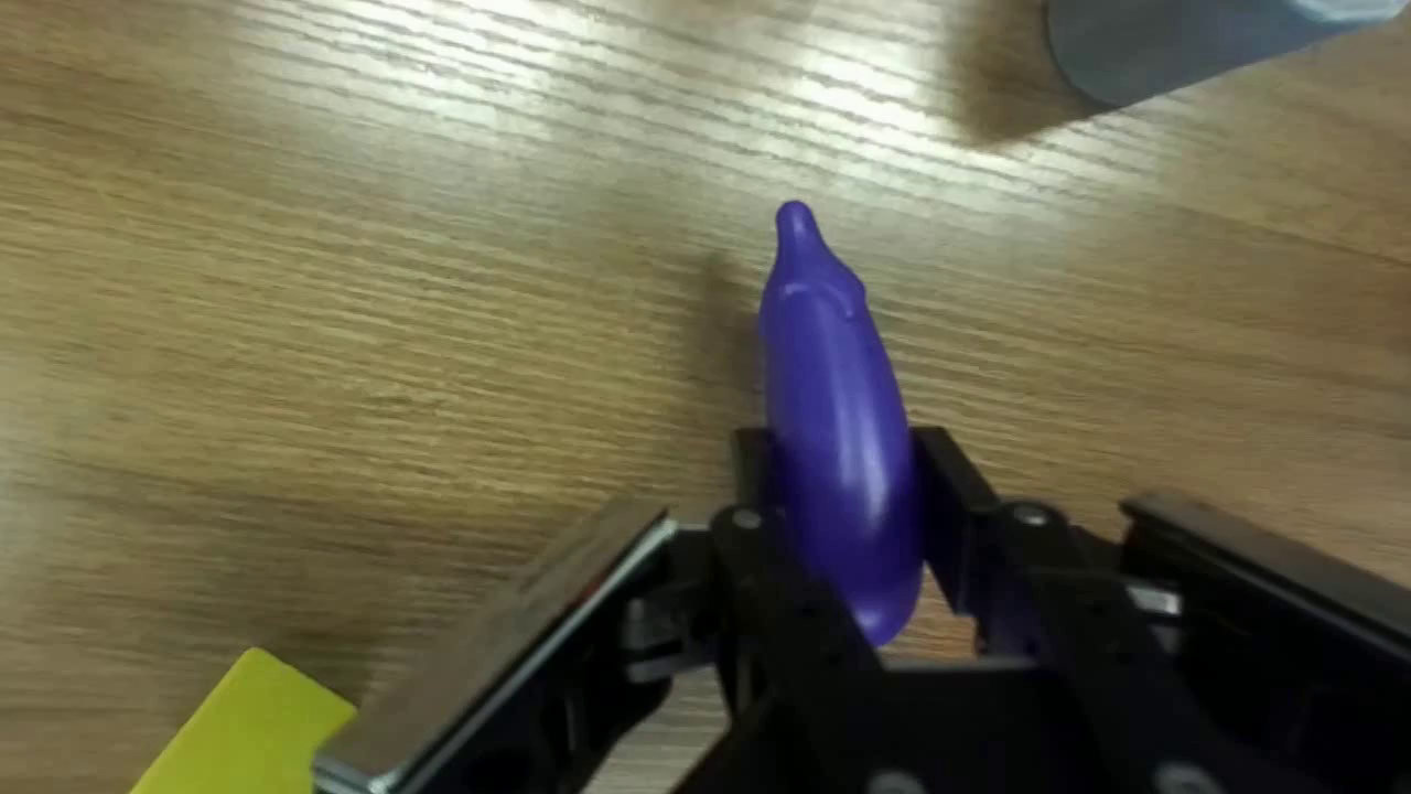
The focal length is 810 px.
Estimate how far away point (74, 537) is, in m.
0.19
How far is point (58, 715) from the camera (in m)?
0.19
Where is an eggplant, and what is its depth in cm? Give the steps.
Pixel: (838, 409)
Endpoints: (773, 436), (904, 410)
Apparent size = sqrt((904 - 773)^2 + (436 - 410)^2) = 134 px
True size ≈ 2.6 cm
Distance from the camera = focal length * true size / apparent size = 810 * 2.6 / 134 = 15.7 cm
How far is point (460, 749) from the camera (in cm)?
7.8
